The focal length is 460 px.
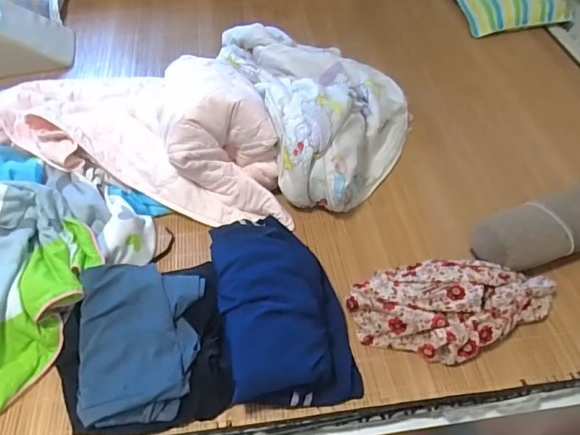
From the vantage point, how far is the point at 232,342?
2.277ft

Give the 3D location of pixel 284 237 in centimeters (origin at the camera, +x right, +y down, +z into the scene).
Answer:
(-1.0, 3.6, 83.5)

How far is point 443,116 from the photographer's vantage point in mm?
1160

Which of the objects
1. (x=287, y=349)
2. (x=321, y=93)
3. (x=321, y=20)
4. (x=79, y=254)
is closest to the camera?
(x=287, y=349)

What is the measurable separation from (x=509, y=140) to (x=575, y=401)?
595 mm

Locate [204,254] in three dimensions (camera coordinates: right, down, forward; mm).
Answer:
(-165, 71, 873)

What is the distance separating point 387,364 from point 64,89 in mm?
946

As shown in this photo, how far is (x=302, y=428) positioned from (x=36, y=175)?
65.0 cm

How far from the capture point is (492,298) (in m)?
0.767

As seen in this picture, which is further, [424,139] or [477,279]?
[424,139]

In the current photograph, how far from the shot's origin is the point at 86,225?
79.3 cm

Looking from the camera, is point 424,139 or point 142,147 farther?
point 424,139

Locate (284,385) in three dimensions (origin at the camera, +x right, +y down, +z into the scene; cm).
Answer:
(-0.8, 23.9, 65.2)

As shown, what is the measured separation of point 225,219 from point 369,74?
0.516 meters

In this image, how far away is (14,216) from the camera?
77.8 cm

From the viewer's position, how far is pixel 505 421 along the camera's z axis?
1.064 meters

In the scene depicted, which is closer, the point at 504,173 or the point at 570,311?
the point at 570,311

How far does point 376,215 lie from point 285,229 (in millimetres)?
198

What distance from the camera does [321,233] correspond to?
91.4 cm

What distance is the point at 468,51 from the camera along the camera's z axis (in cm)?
134.1

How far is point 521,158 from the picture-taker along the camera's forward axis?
1.072 m

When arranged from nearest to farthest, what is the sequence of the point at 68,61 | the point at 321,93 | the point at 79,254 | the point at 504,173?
the point at 79,254 → the point at 321,93 → the point at 504,173 → the point at 68,61

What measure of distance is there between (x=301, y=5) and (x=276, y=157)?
0.883m
